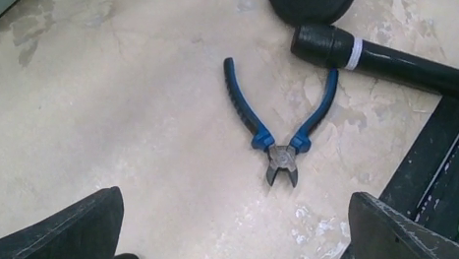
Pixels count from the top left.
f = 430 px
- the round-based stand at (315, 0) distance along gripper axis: 335 millimetres
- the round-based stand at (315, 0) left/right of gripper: right
